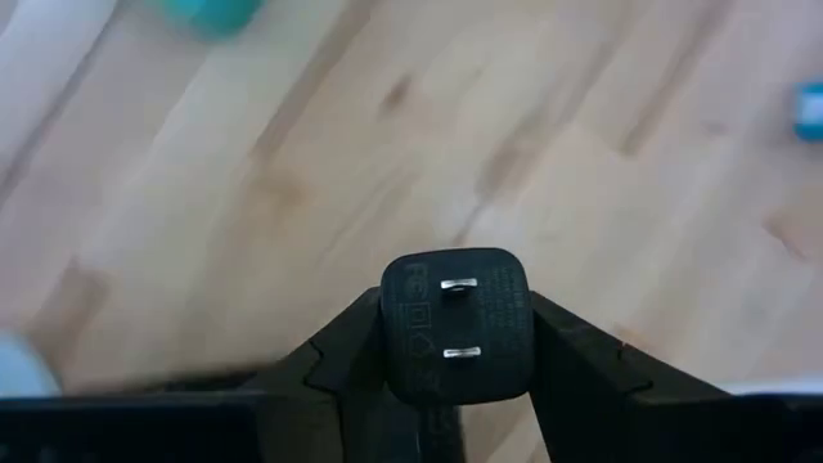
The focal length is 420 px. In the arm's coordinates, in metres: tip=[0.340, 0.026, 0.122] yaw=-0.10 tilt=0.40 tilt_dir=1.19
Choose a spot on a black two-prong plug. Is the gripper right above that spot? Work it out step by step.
Black two-prong plug: at (458, 320)
Spot straight below the gripper: (453, 308)
Offset right in the image ≈ -0.004 m
Offset up in the image ≈ 0.001 m
Image right, in the arm's axes = (cos(yaw), sin(yaw)) = (cos(-0.10), sin(-0.10)) = (0.995, -0.100)
Image up, in the arm's axes = (-sin(yaw), cos(yaw)) = (0.100, 0.995)
Move = offset right × image right + offset up × image up = -0.004 × (0.995, -0.100) + 0.001 × (0.100, 0.995) = (-0.004, 0.001) m
New position = tip + move = (0.340, 0.026) + (-0.004, 0.001) = (0.336, 0.027) m
Length of the move = √((-0.004)² + 0.001²) = 0.004 m
Lined up (within 0.02 m)? 0.004 < 0.02, so yes
